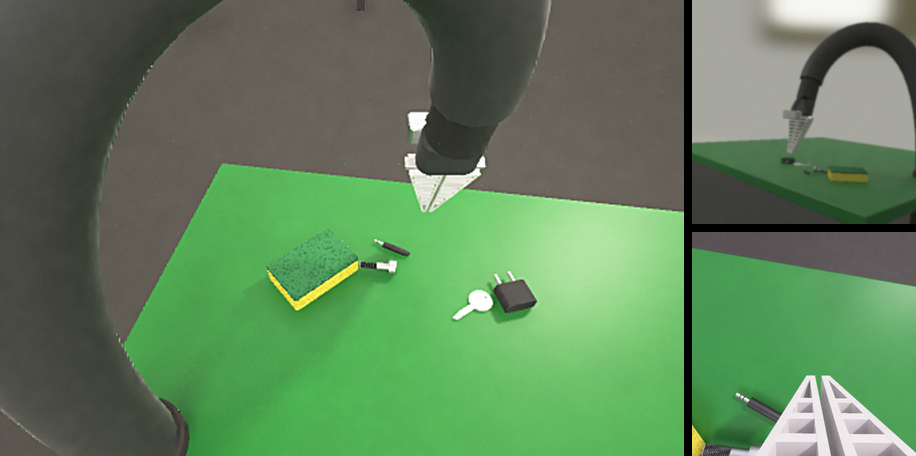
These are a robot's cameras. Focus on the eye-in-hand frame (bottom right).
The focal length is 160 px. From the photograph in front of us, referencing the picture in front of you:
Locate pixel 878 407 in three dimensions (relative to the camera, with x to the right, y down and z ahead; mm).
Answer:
(69, 59, 155)

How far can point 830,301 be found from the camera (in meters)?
0.162

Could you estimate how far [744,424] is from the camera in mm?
151

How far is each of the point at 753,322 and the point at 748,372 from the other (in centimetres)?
4.8

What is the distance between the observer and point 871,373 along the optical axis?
15.8cm

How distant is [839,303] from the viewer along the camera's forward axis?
0.162 m

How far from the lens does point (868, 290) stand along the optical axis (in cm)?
16.4

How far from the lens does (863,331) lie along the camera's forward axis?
6.31 inches

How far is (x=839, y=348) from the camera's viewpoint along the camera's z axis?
0.520 ft

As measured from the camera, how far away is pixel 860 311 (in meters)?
0.162

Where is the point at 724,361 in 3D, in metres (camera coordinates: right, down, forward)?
(-0.076, 0.017, 0.155)

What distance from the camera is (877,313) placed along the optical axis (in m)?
0.162

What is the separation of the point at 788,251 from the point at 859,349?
958 millimetres

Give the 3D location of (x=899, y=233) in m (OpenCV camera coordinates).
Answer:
(0.559, -0.652, 0.962)
